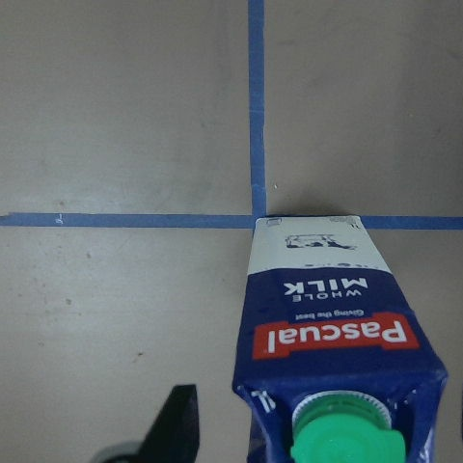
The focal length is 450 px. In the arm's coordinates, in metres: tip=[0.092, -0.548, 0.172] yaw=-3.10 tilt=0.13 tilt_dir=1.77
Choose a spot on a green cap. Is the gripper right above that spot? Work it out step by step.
Green cap: at (340, 426)
Going straight down, the gripper lands at: (327, 393)
Gap right in the image ≈ 0.003 m
Gap up in the image ≈ 0.001 m
Image right, in the arm's axes = (cos(yaw), sin(yaw)) = (cos(-3.10), sin(-3.10)) = (-0.999, -0.042)
Image up, in the arm's axes = (-sin(yaw), cos(yaw)) = (0.042, -0.999)
Move = gap right × image right + gap up × image up = 0.003 × (-0.999, -0.042) + 0.001 × (0.042, -0.999) = (-0.003, -0.001) m
Goal = tip + move = (0.092, -0.548) + (-0.003, -0.001) = (0.089, -0.549) m
Distance to move = √((-0.003)² + (-0.001)²) = 0.003 m
Lined up (within 0.02 m)? 0.003 < 0.02, so yes
